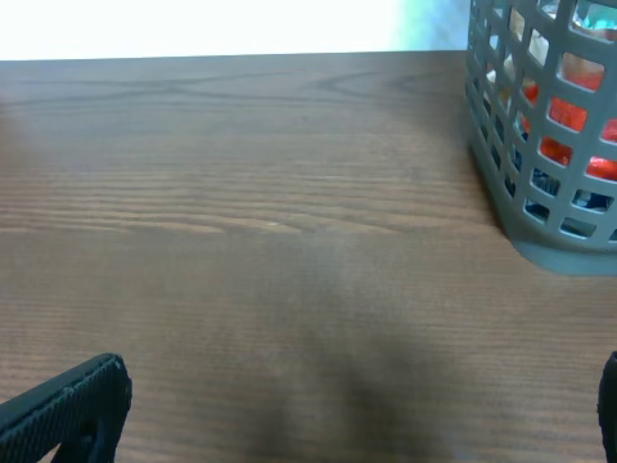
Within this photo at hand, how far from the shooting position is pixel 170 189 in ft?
1.232

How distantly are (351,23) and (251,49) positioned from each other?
0.469 ft

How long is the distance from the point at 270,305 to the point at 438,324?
0.109 m

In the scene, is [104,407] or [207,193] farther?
[207,193]

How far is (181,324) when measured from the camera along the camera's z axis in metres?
0.272

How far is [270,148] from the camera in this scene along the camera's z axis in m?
0.411

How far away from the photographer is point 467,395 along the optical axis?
0.224m

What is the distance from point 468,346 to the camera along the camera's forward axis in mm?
245

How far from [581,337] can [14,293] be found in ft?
1.237

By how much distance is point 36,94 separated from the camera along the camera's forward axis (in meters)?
0.535

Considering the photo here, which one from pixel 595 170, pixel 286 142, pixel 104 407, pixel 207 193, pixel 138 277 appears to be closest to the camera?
pixel 104 407

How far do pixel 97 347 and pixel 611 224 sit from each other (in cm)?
32.1

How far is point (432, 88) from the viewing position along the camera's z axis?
48.0 cm

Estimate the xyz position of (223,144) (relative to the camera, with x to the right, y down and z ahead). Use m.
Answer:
(-0.085, -0.087, 0.422)

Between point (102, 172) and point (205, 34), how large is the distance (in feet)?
0.932

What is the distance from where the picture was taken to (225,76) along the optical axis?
53.7 centimetres

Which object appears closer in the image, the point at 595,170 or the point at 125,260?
the point at 595,170

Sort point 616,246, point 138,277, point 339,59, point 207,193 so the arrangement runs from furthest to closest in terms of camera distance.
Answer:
point 339,59, point 207,193, point 138,277, point 616,246

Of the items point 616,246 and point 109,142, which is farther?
point 109,142

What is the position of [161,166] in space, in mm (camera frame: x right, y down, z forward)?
(-139, -62, 403)

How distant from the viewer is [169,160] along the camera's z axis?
1.344 ft

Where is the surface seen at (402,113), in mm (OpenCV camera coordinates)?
(102, -126, 443)

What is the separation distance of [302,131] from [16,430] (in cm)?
39.2
